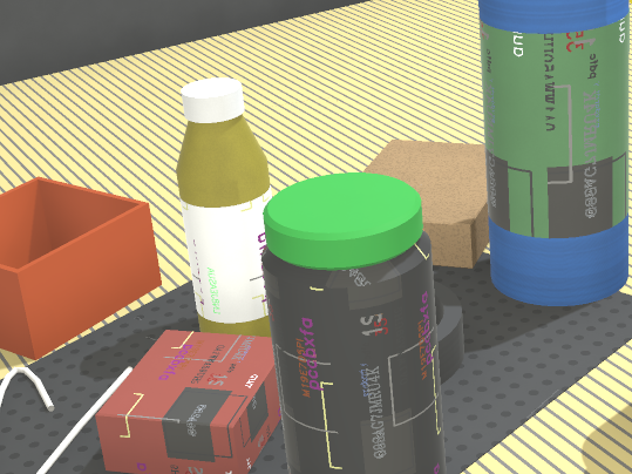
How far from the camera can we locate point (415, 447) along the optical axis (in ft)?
1.75

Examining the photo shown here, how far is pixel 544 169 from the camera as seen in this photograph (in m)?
0.69

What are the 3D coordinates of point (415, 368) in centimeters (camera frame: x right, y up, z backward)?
(3.8, -5.1, -52.1)

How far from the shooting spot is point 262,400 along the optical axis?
62.1 cm

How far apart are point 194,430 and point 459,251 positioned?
0.23 m

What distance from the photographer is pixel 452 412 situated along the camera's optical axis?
638 millimetres

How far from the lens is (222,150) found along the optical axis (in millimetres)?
674

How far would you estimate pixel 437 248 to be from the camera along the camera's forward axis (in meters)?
0.77

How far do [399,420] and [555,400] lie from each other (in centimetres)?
14.0

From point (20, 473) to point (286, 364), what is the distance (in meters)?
0.17

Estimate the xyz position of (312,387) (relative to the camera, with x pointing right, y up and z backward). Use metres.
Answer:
(-0.001, -0.057, -0.520)

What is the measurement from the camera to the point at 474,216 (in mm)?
768

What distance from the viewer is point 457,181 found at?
2.676 ft

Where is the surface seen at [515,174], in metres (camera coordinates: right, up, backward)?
(0.103, 0.032, -0.699)

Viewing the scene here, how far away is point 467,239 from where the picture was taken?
763mm
